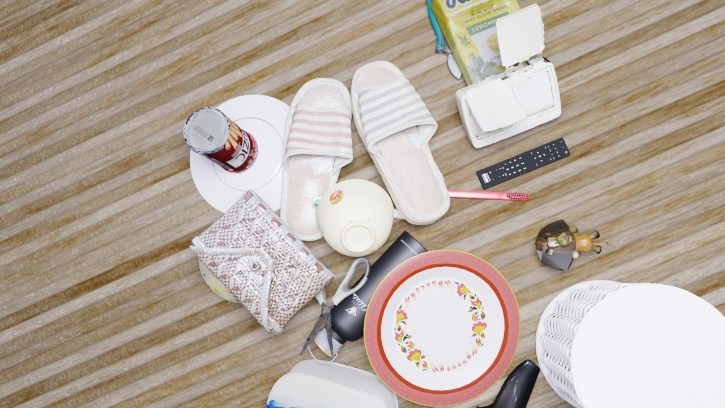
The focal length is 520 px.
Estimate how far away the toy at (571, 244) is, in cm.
74.3
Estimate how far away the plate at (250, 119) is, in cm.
85.3
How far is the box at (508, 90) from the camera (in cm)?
72.1
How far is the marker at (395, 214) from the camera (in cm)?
79.6
